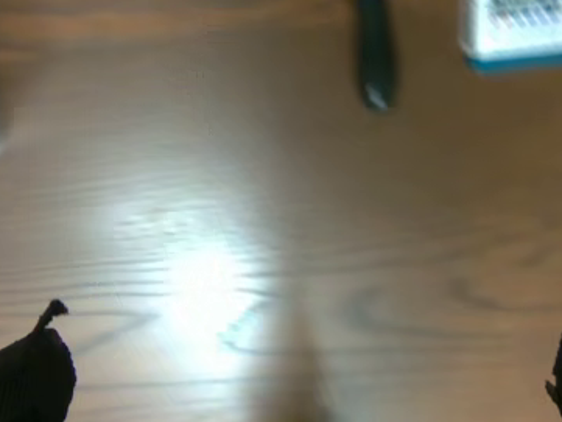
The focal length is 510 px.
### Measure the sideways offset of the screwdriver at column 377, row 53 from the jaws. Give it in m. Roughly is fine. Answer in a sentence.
I need to move sideways to line up with the screwdriver at column 377, row 53, and the move is 0.04 m right.

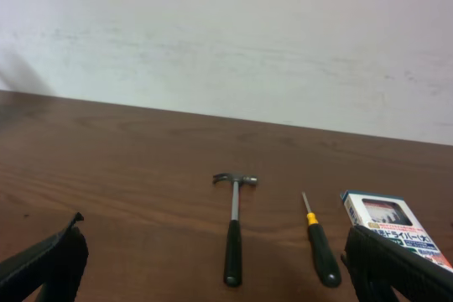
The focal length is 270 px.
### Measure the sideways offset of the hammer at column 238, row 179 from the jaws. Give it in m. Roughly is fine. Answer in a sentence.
I need to move sideways to line up with the hammer at column 238, row 179, and the move is 0.04 m right.

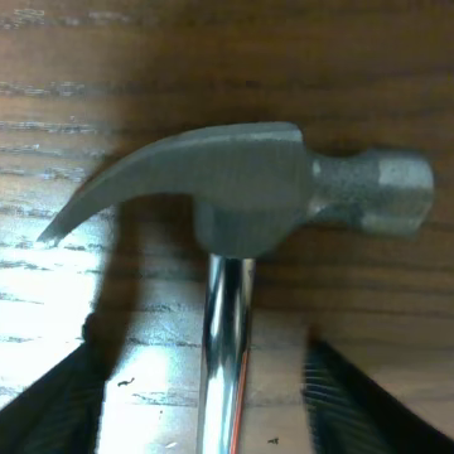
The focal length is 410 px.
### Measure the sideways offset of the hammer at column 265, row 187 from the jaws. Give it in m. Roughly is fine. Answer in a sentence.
I need to move sideways to line up with the hammer at column 265, row 187, and the move is 0.01 m right.

